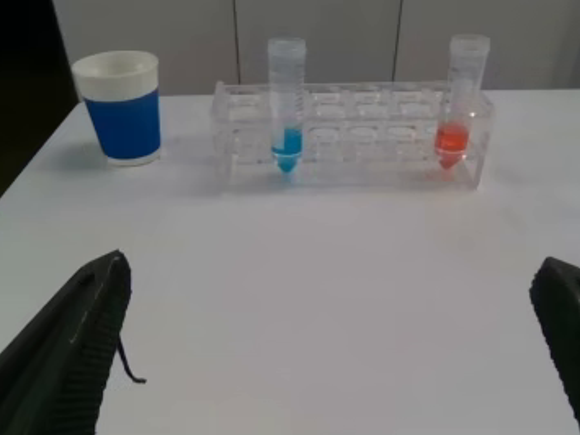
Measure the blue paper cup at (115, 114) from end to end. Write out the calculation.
Actual size ≈ 10.7 cm
Edge pixels: (114, 51), (117, 164)
Size in the image = √((117 − 114)² + (164 − 51)²) = 113 px
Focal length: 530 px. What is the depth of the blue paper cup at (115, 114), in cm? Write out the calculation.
Depth = focal length × actual size ÷ size in the image = 530 × 10.7 ÷ 113 = 50.2 cm
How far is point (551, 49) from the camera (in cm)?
105.9
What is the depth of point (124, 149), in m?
0.510
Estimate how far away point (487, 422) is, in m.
0.291
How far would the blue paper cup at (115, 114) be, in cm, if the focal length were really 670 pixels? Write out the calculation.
Depth = focal length × actual size ÷ size in the image = 670 × 10.7 ÷ 113 = 63.4 cm
